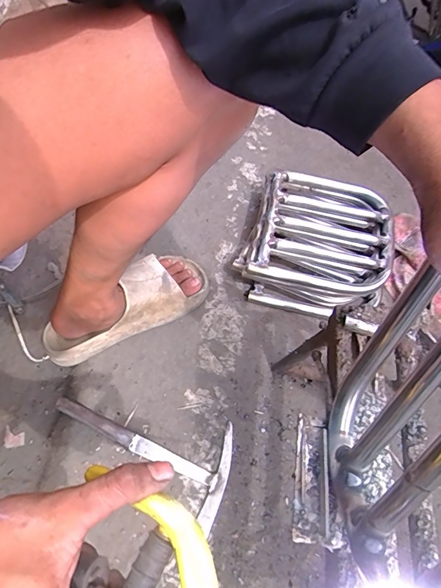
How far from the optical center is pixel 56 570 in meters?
0.201

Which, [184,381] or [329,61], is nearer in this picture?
[329,61]

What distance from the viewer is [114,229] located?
408mm

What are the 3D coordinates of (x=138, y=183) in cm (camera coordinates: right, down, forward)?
(-7.7, -10.4, 36.2)

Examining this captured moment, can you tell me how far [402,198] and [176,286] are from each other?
0.568 metres

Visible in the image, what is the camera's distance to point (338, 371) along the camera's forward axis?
40.9cm

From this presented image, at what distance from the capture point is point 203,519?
54.5cm

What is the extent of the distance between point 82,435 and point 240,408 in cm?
25.1

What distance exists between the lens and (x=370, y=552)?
0.280 meters

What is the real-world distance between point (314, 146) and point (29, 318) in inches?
29.14

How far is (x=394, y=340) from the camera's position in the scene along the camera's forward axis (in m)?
0.337

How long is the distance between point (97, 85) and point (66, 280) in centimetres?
32.1

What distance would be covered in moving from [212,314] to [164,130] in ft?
1.419

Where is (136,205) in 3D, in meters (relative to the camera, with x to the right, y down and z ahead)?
(-0.082, -0.087, 0.377)

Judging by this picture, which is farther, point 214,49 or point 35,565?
point 214,49

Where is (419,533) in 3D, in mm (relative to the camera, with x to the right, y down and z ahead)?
(175, 210, 339)

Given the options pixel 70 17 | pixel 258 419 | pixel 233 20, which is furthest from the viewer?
pixel 258 419

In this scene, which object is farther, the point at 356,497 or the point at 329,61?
the point at 356,497

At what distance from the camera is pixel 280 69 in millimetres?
227

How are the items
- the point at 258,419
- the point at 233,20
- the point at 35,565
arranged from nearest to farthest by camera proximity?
the point at 35,565 < the point at 233,20 < the point at 258,419

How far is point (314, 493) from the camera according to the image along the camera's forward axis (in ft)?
1.139

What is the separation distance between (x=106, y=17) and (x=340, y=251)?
1.800ft

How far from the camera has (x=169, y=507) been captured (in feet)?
0.753
